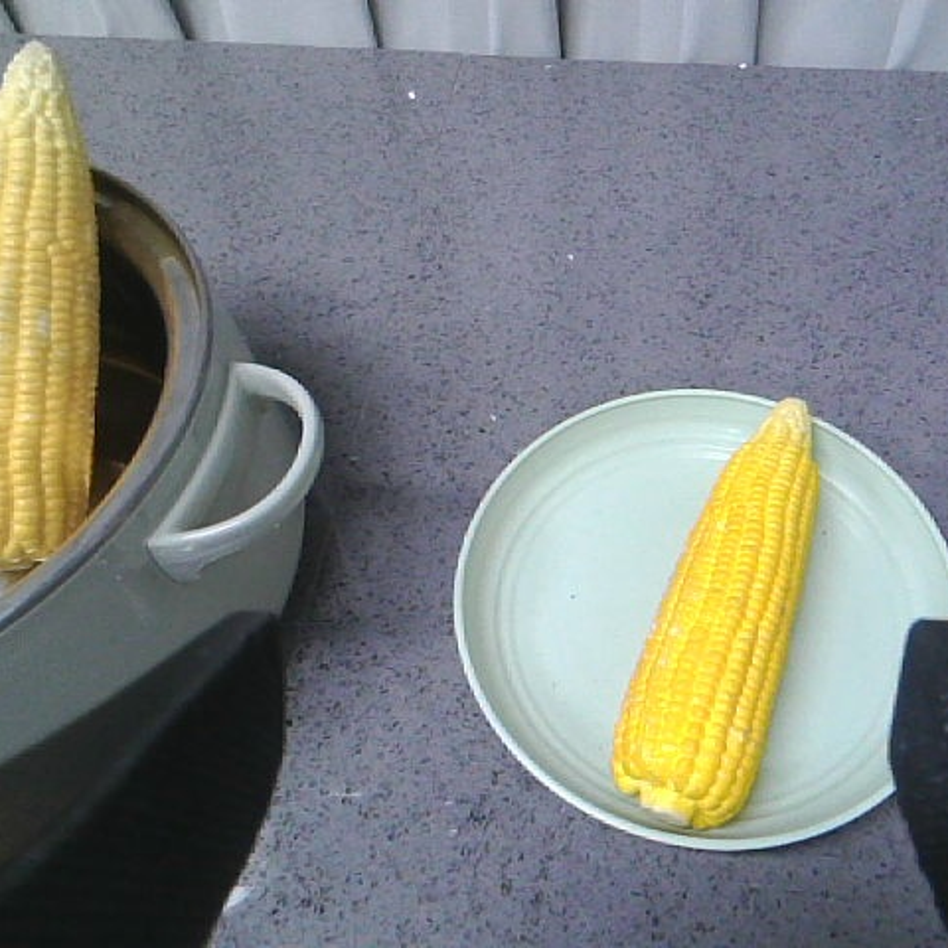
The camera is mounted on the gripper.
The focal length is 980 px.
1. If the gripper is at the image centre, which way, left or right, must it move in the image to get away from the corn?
Left
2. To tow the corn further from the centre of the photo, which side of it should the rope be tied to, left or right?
Right
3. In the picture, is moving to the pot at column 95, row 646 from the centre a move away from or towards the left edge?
Towards
